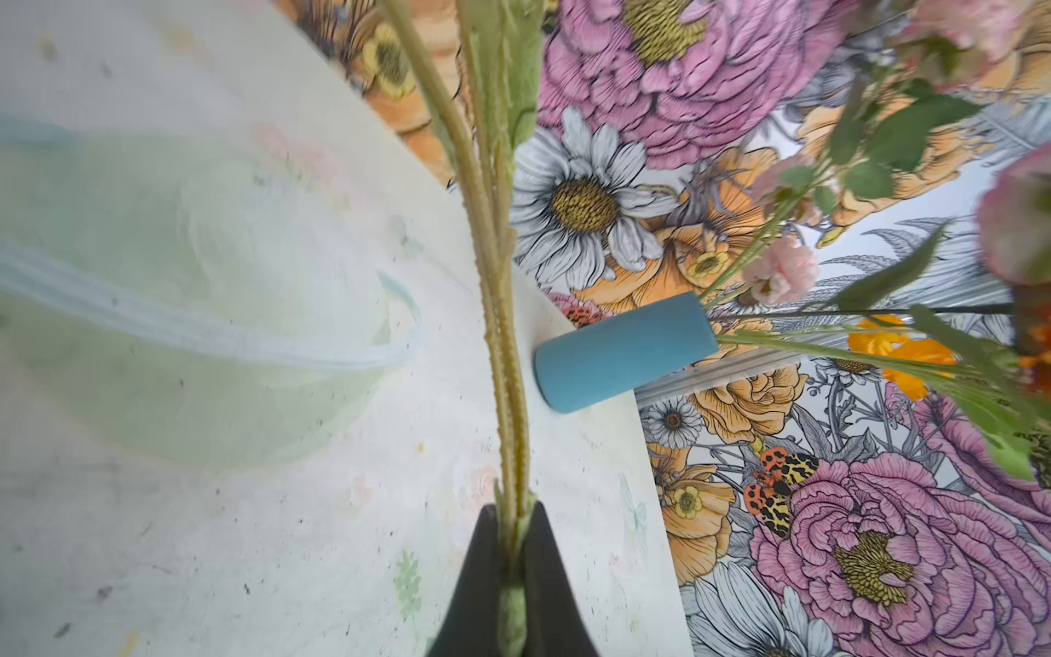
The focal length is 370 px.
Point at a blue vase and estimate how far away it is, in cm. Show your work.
Pixel: (622, 352)
Opposite edges: (538, 384), (708, 321)
Size in the image = √((708 - 538)² + (384 - 321)²) = 181 px
Physical size ≈ 21.5 cm
Distance from the camera = focal length · physical size / size in the image = 370 · 21.5 / 181 = 44.0 cm
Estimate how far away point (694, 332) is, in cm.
40.8
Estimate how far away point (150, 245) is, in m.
0.19
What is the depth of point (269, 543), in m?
0.19
